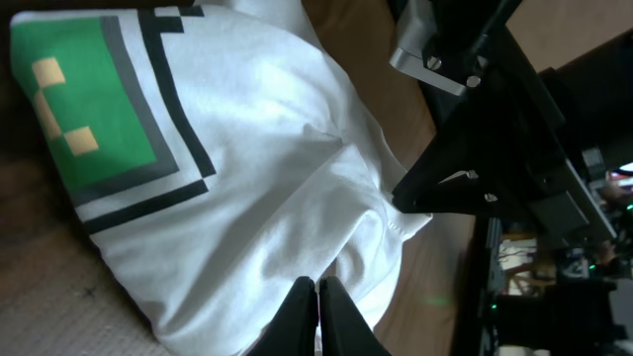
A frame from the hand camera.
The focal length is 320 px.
**Question:** Along the viewing direction, how far away is the point at (69,255)? (in inches) A rough figure will do. Use a full sentence.
**Answer:** The distance between the camera and the point at (69,255) comes out to 5 inches.

**Question:** From this vantage point, how far off is the point at (343,37)? (in inches) A rough figure will do. Use a full sentence.
**Answer:** Looking through the camera, the point at (343,37) is about 13 inches away.

**Question:** If I'm looking through this camera, how far away is the point at (613,297)? (in inches) A rough figure will do. Use a full sentence.
**Answer:** Relative to the camera, the point at (613,297) sits at a depth of 13 inches.

**Question:** Now find how far the point at (314,303) is from the point at (613,297). (in inches) A rough figure will do. Use a full sentence.
**Answer:** Measured point to point, the point at (613,297) and the point at (314,303) are 16 inches apart.

**Question:** Depth estimate for the point at (467,50), please. (in inches) A rough figure will do. Use a full sentence.
**Answer:** The camera sees the point at (467,50) at a depth of 5 inches.

